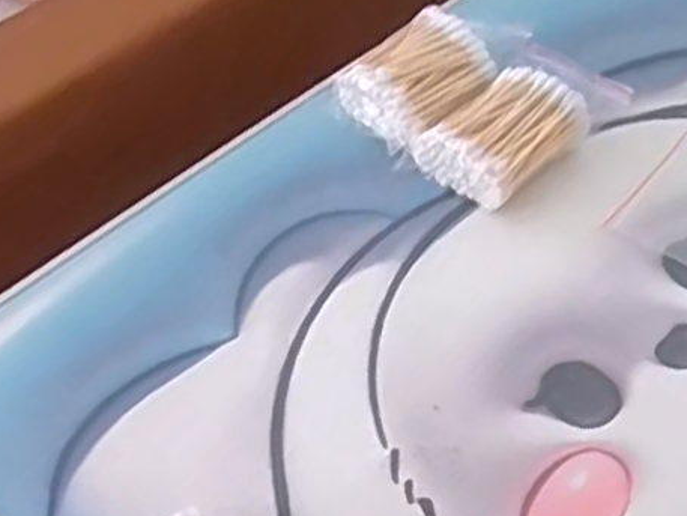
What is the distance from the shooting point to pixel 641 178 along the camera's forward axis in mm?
439

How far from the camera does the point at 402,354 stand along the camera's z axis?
1.328 feet

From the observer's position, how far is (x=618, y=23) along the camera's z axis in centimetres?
51.9

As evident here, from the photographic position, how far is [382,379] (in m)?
0.398

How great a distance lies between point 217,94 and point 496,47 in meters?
0.275

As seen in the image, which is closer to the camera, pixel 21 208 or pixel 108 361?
pixel 108 361

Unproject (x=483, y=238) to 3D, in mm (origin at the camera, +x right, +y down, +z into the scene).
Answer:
(69, -10, 436)

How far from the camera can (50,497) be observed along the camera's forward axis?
1.297 feet

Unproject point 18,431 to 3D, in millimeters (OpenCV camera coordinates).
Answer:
(-140, 77, 419)

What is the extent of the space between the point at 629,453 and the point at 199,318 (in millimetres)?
210

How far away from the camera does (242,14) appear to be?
26.89 inches

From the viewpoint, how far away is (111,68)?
2.138ft

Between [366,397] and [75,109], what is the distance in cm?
35.1

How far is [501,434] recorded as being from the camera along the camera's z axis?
371 millimetres

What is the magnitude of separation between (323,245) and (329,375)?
78 millimetres

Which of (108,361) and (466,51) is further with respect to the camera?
(466,51)

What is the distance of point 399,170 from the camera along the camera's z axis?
460 millimetres

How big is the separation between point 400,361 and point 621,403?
101 mm

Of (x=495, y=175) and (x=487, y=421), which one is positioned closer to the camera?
(x=487, y=421)

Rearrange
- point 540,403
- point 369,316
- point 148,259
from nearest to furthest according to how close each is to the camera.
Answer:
point 540,403 → point 369,316 → point 148,259

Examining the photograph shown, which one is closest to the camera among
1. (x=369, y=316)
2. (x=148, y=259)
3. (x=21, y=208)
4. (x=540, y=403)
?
(x=540, y=403)

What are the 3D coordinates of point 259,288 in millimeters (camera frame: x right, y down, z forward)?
(-39, 15, 445)

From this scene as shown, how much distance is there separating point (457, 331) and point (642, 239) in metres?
0.102
